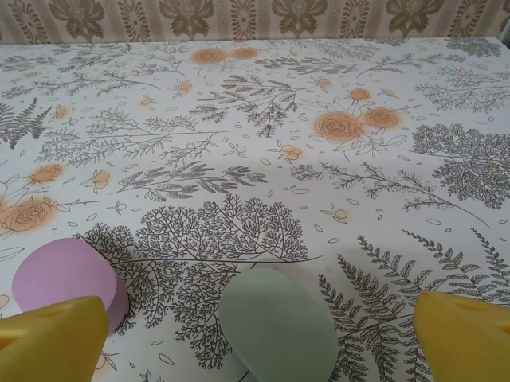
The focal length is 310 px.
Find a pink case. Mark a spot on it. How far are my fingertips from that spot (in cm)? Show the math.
Where the fingertips would meet: at (261, 309), depth ≈ 9.3 cm
Pink case: at (68, 274), depth ≈ 15.5 cm
Forward = object depth − fingertip depth = 15.5 − 9.3 = 6.2 cm
Right of the fingertips ≈ -9.6 cm
Down from the fingertips ≈ 0.7 cm
Distance = √(forward² + right² + down²) = √(6.2² + (-9.6)² + 0.7²) = 11.4 cm
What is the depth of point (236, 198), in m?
0.216
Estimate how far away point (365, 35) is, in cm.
41.2
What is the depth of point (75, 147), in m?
0.255
